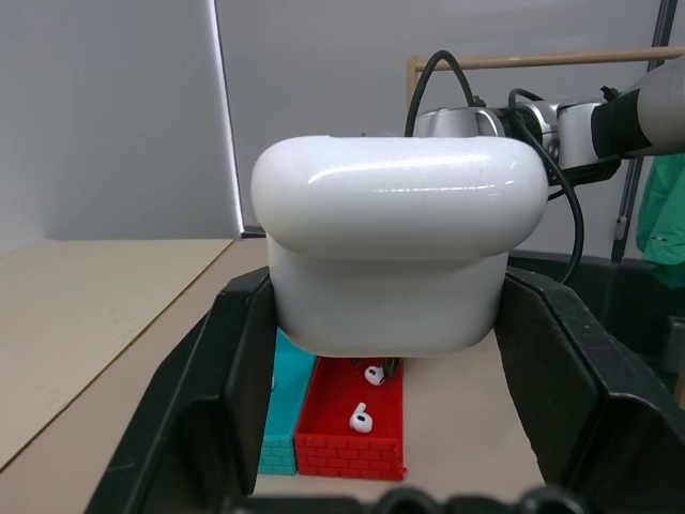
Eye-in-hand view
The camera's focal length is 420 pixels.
From the viewpoint of this photo, pixel (x=448, y=334) is 0.089 m away.
Seen from the camera, pixel (x=431, y=324) lies at a depth of 0.088 m.
Along the camera's viewing axis, pixel (x=451, y=288) is 0.083 m out.
Relative to the camera, pixel (x=633, y=115) sits at a depth of 0.300 m.
Between pixel (x=261, y=192) and pixel (x=50, y=404), the lens is nearest to pixel (x=261, y=192).
The photo places pixel (x=613, y=452) at a depth of 0.060 m.
